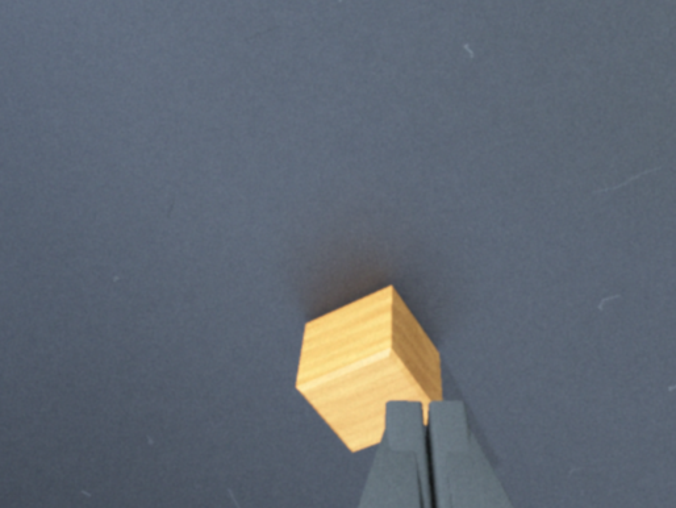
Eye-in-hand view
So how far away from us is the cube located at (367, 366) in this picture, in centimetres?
Around 22.0 centimetres
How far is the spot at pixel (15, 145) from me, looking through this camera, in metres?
Around 0.225 metres
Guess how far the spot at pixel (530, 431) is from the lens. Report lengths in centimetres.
Around 27.8 centimetres
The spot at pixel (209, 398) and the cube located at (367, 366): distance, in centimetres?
Around 8.5 centimetres
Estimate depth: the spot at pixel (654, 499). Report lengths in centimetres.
Around 29.5 centimetres
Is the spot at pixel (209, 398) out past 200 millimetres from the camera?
Yes
